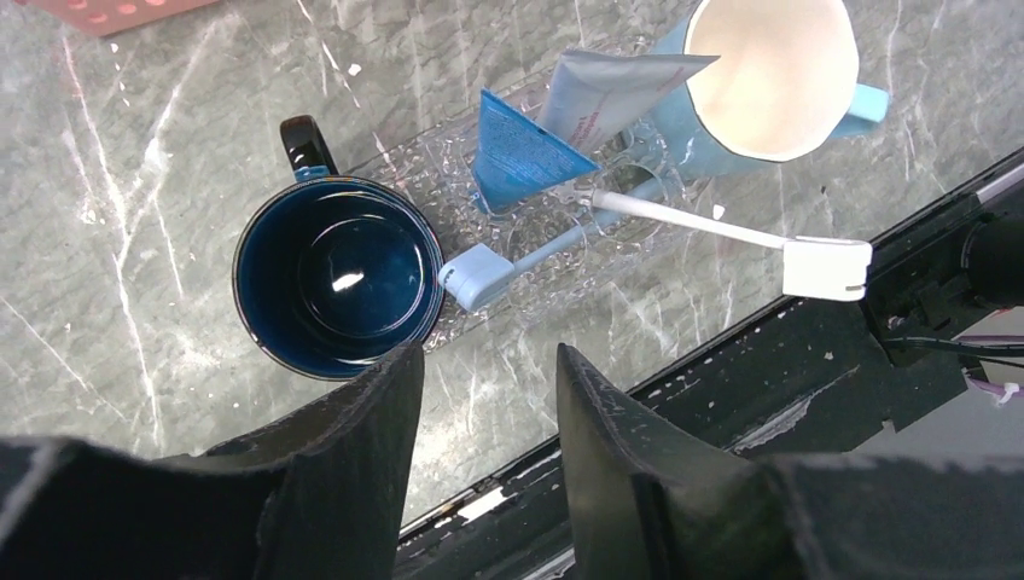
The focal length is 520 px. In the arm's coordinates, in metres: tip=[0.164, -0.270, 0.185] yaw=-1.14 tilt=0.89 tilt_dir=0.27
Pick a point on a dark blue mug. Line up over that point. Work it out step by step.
Dark blue mug: at (339, 295)
Spot straight below the gripper: (447, 316)
Gap right in the picture ≈ -0.062 m
Gap up in the picture ≈ 0.013 m
Picture right, in the arm's axes = (cos(yaw), sin(yaw)) = (cos(-1.14), sin(-1.14)) = (0.418, -0.909)
Picture up, in the arm's axes = (-sin(yaw), cos(yaw)) = (0.909, 0.418)
Move = gap right · picture right + gap up · picture up = -0.062 · (0.418, -0.909) + 0.013 · (0.909, 0.418) = (-0.014, 0.062) m
Target = tip + move = (0.164, -0.270) + (-0.014, 0.062) = (0.150, -0.208) m
Distance to move = √((-0.014)² + 0.062²) = 0.064 m
Already lined up (within 0.02 m)? 0.064 ≥ 0.02, so no
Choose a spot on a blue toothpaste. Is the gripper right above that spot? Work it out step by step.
Blue toothpaste: at (528, 162)
Spot straight below the gripper: (447, 316)
Gap right in the picture ≈ 0.021 m
Gap up in the picture ≈ 0.065 m
Picture right, in the arm's axes = (cos(yaw), sin(yaw)) = (cos(-1.14), sin(-1.14)) = (0.418, -0.909)
Picture up, in the arm's axes = (-sin(yaw), cos(yaw)) = (0.909, 0.418)
Move = gap right · picture right + gap up · picture up = 0.021 · (0.418, -0.909) + 0.065 · (0.909, 0.418) = (0.068, 0.008) m
Target = tip + move = (0.164, -0.270) + (0.068, 0.008) = (0.232, -0.262) m
Distance to move = √(0.068² + 0.008²) = 0.068 m
Lined up (within 0.02 m)? 0.068 ≥ 0.02, so no
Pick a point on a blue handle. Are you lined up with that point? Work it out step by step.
Blue handle: at (868, 105)
Spot straight below the gripper: (447, 316)
Gap right in the picture ≈ 0.188 m
Gap up in the picture ≈ 0.105 m
Picture right, in the arm's axes = (cos(yaw), sin(yaw)) = (cos(-1.14), sin(-1.14)) = (0.418, -0.909)
Picture up, in the arm's axes = (-sin(yaw), cos(yaw)) = (0.909, 0.418)
Move = gap right · picture right + gap up · picture up = 0.188 · (0.418, -0.909) + 0.105 · (0.909, 0.418) = (0.174, -0.127) m
Target = tip + move = (0.164, -0.270) + (0.174, -0.127) = (0.338, -0.397) m
Distance to move = √(0.174² + (-0.127)²) = 0.215 m
Lined up (within 0.02 m)? 0.215 ≥ 0.02, so no
